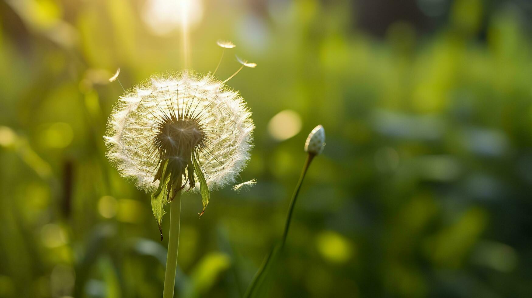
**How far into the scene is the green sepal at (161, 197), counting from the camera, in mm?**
Roughly 162 millimeters

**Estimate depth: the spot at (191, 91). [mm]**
Roughly 185 millimeters

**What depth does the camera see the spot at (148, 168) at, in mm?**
Roughly 180 millimeters

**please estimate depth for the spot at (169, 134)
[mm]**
Roughly 161 millimeters

